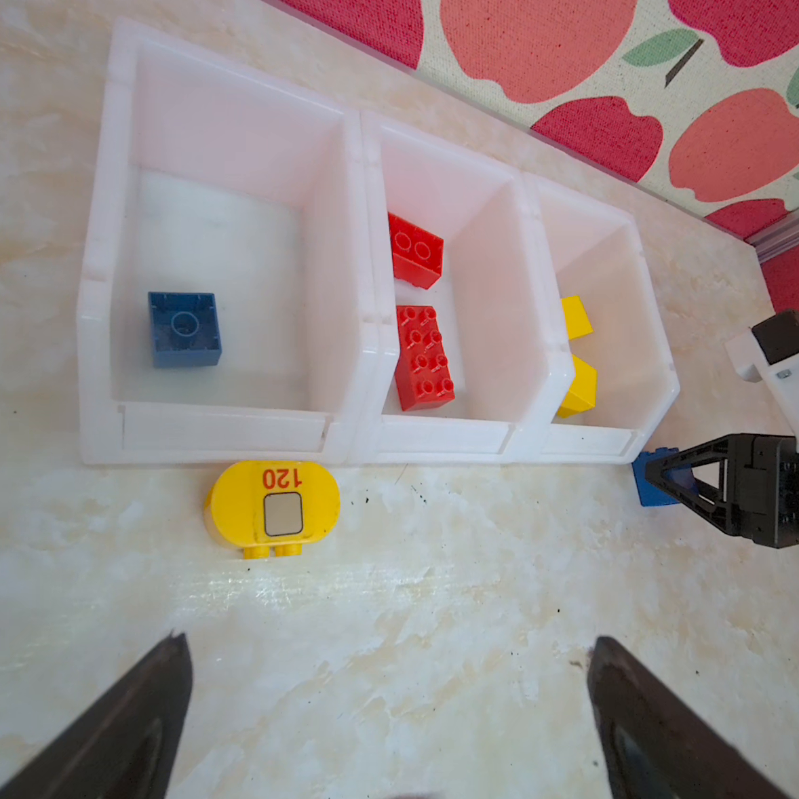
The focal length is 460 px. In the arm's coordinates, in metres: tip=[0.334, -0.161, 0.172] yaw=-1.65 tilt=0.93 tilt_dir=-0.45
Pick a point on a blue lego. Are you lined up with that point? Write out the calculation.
Blue lego: at (183, 315)
Spot straight below the gripper: (243, 620)
Offset right in the image ≈ -0.049 m
Offset up in the image ≈ 0.138 m
Image right, in the arm's axes = (cos(yaw), sin(yaw)) = (cos(-1.65), sin(-1.65)) = (-0.079, -0.997)
Image up, in the arm's axes = (-sin(yaw), cos(yaw)) = (0.997, -0.079)
Move = offset right × image right + offset up × image up = -0.049 × (-0.079, -0.997) + 0.138 × (0.997, -0.079) = (0.141, 0.038) m
New position = tip + move = (0.334, -0.161) + (0.141, 0.038) = (0.475, -0.123) m
Length of the move = √(0.141² + 0.038²) = 0.146 m
Lined up (within 0.02 m)? 0.146 ≥ 0.02, so no
